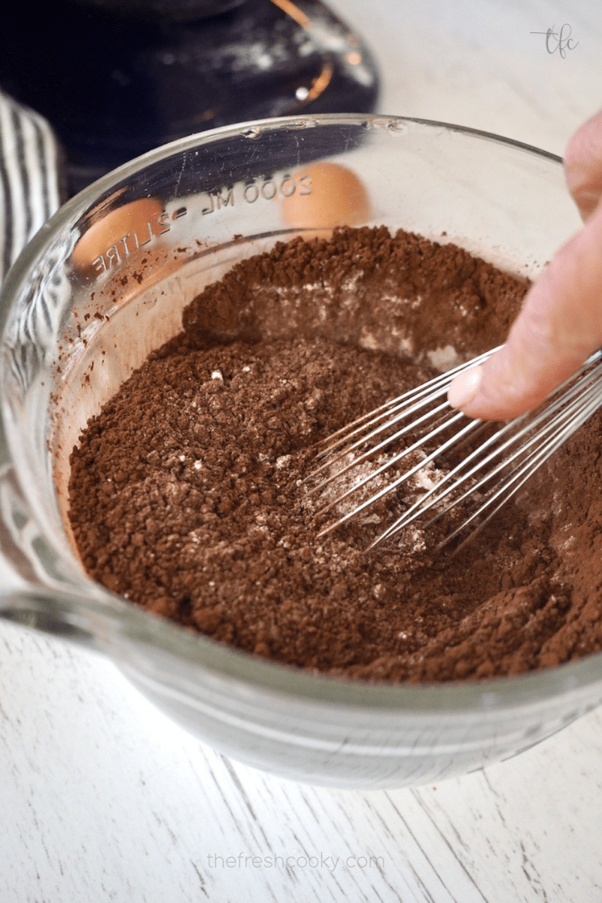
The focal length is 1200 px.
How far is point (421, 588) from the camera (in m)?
0.55
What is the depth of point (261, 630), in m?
0.50
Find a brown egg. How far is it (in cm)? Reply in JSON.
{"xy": [117, 234], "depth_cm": 60.3}
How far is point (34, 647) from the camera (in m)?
0.61
